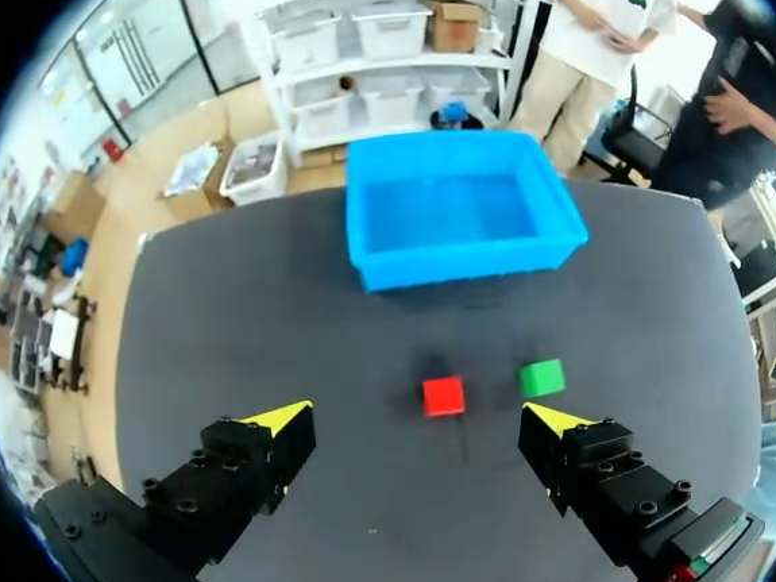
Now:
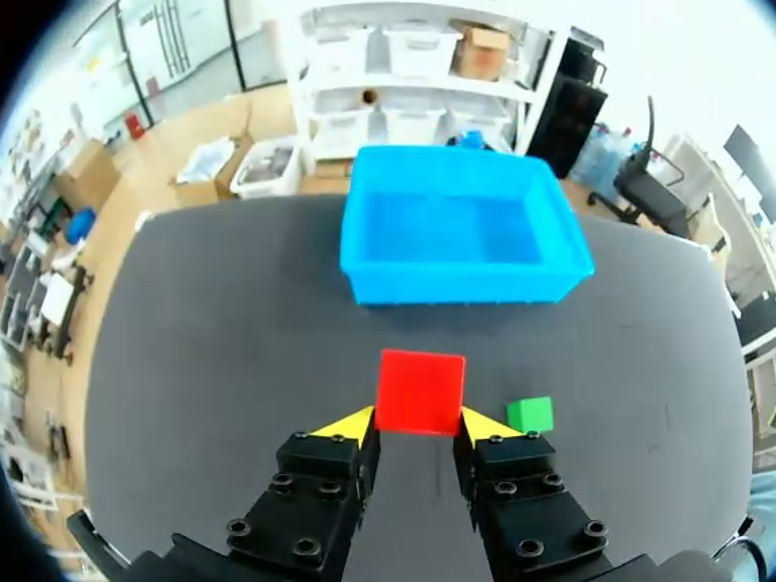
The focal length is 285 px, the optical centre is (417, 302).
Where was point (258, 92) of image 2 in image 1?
[232, 93]
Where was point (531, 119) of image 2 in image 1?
[511, 85]
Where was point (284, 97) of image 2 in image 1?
[259, 95]
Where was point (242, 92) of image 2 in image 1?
[215, 96]
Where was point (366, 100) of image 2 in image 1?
[343, 87]
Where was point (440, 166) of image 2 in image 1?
[430, 151]
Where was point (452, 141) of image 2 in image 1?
[435, 115]
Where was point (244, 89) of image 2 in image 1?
[218, 93]
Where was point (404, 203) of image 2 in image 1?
[399, 189]
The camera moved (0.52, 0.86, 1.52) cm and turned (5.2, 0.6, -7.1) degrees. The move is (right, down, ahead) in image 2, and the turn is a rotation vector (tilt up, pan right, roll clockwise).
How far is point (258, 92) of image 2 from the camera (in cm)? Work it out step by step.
Same point in image 1: (232, 93)
Lens distortion: too large to triangulate
Depth by eye ≈ 189.2 cm
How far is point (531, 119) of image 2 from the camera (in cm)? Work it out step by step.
Same point in image 1: (511, 85)
Lens distortion: too large to triangulate
Depth by eye ≈ 109.0 cm
